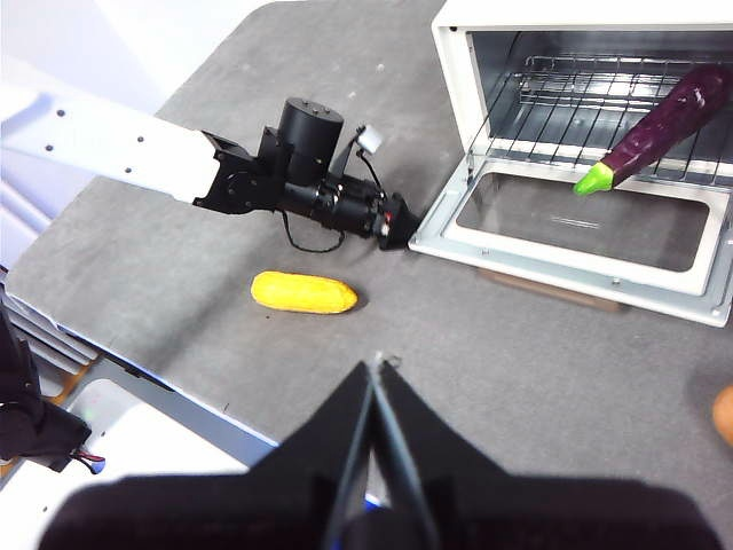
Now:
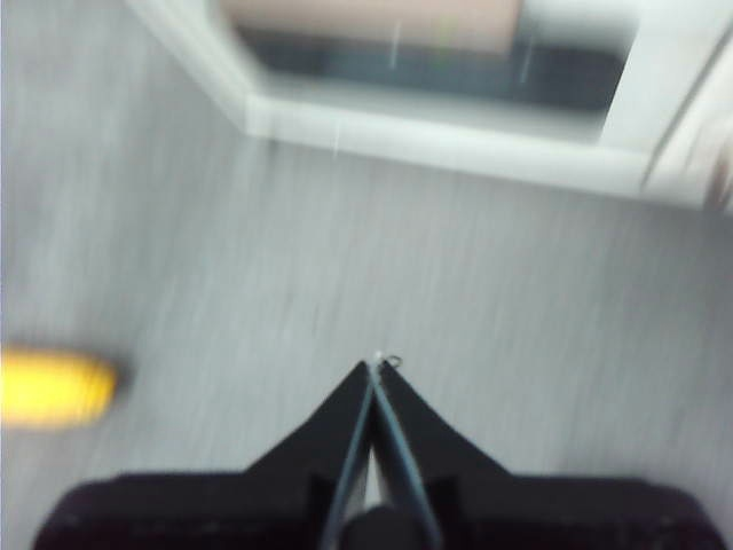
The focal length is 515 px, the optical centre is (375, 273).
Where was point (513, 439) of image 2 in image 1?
[653, 359]
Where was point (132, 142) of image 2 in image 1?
[383, 171]
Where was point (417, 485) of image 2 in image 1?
on the gripper
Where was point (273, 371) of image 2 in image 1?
[466, 306]
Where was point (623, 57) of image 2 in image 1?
out of view
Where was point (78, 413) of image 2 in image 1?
[331, 311]
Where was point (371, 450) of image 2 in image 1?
on the gripper
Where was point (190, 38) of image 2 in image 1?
[461, 89]
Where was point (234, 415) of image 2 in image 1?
[434, 330]
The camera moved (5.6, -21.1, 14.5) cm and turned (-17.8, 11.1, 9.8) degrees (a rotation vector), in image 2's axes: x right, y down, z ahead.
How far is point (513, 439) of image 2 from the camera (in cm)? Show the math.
Same point in image 1: (653, 359)
Lens distortion: small
With the camera's turn undone = (653, 359) rotated by (17.8, -11.1, -9.8) degrees = (533, 160)
Shift in y = 160 − 439 = -279 px
Pixels from centre = 160 − 273 = -113 px
Depth = (focal length × move down − pixels from centre × move ahead) / shift = (515 × (-21.1) − (-113) × 14.5) / (-279) = (-10866.5 − (-1638.5)) / (-279) = -9228 / (-279) = 33.1 cm
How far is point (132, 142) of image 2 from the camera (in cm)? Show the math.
Same point in image 1: (383, 171)
Lens distortion: small
With the camera's turn undone = (383, 171) rotated by (17.8, -11.1, -9.8) degrees = (241, -7)
Shift in y = -7 − 142 = -149 px
Pixels from centre = -7 − 273 = -280 px
Depth = (focal length × move down − pixels from centre × move ahead) / shift = (515 × (-21.1) − (-280) × 14.5) / (-149) = (-10866.5 − (-4060)) / (-149) = -6806.5 / (-149) = 45.7 cm
